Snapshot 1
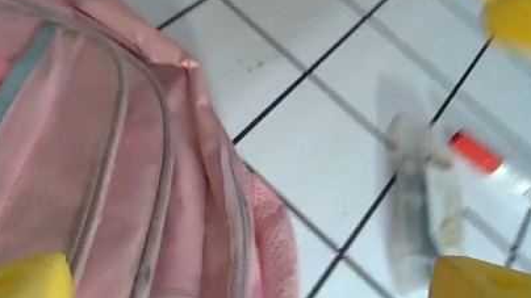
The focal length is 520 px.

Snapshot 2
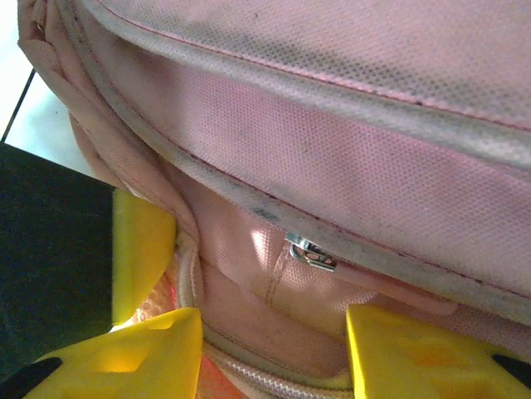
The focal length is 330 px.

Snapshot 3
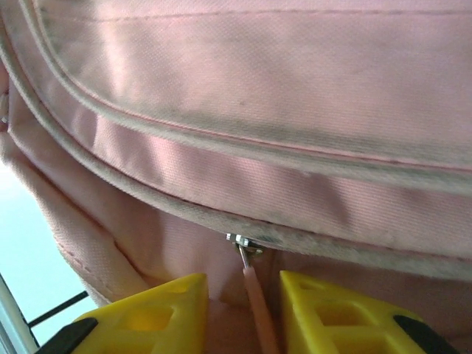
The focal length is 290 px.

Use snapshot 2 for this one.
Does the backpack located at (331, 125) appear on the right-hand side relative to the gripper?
Yes.
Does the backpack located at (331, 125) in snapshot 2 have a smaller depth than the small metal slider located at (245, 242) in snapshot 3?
Yes.
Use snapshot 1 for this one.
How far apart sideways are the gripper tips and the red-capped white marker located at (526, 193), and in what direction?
Right 219 mm.
